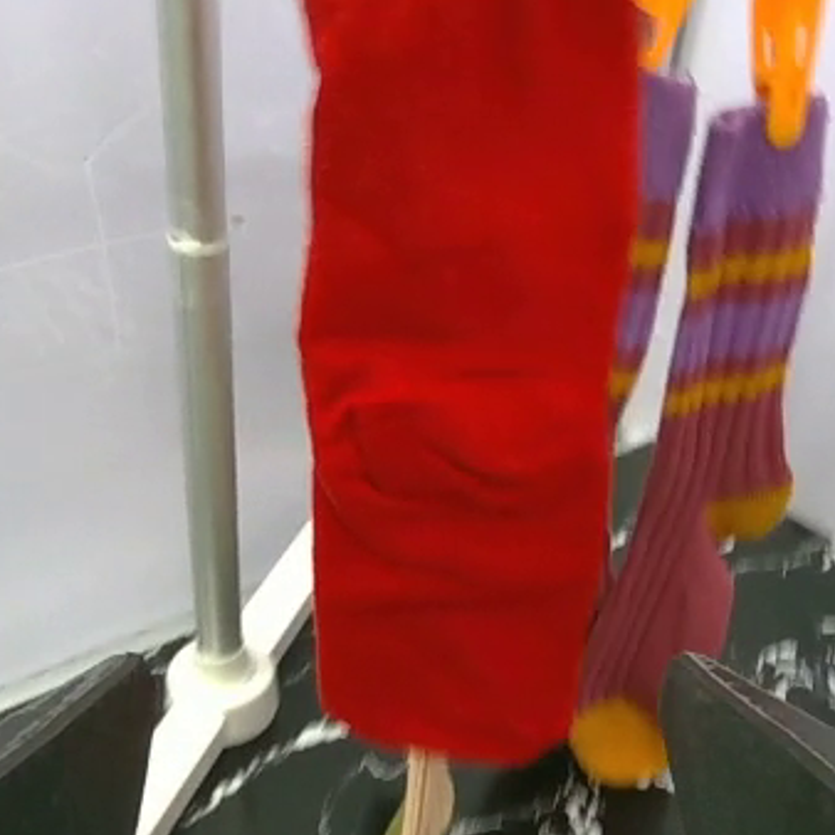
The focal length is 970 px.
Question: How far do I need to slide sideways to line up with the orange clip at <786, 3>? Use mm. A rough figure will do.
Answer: 133 mm to the right

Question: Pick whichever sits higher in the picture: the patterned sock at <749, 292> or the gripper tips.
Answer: the patterned sock at <749, 292>

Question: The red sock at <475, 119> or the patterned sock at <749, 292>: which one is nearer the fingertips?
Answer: the red sock

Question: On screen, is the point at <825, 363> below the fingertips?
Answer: no

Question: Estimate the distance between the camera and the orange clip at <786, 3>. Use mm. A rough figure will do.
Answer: 331 mm

